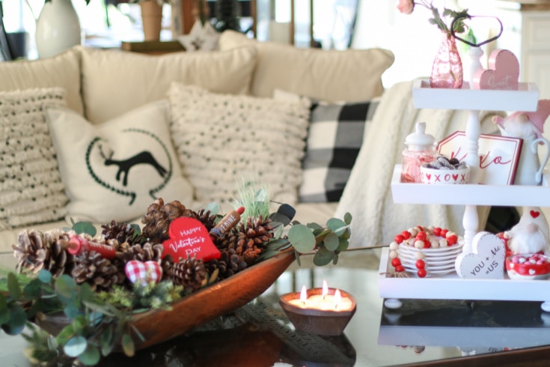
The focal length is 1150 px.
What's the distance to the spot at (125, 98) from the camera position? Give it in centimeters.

406 centimeters from the camera.

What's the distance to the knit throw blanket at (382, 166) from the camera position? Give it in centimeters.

377 centimeters from the camera.

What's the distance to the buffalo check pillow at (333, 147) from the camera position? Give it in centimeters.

399 centimeters from the camera.

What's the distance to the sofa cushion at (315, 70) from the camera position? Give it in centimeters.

423 centimeters from the camera.

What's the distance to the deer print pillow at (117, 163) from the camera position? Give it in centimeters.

378 centimeters from the camera.

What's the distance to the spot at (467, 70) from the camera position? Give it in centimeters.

292 centimeters from the camera.

